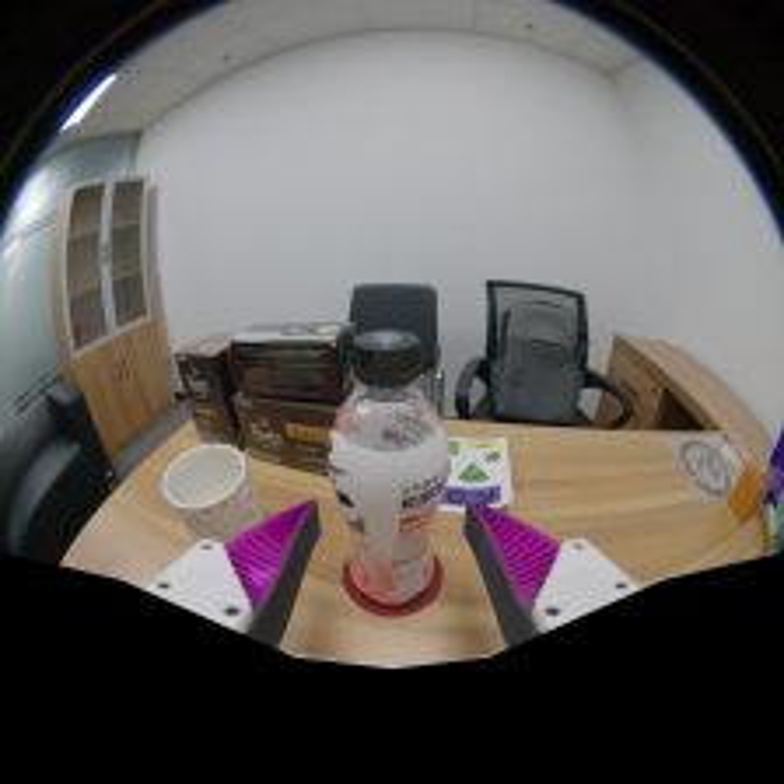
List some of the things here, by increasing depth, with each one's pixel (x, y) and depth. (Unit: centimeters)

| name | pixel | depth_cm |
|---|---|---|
| plastic bottle | [390, 456] | 13.3 |
| red round coaster | [432, 589] | 22.1 |
| white speckled cup | [215, 495] | 27.8 |
| black cardboard box | [306, 362] | 30.1 |
| black cardboard box | [204, 369] | 34.1 |
| black cardboard box | [281, 432] | 34.3 |
| white paper card | [481, 474] | 35.4 |
| gray backpack | [537, 372] | 94.5 |
| black office chair | [533, 365] | 94.7 |
| black office chair | [372, 306] | 126.5 |

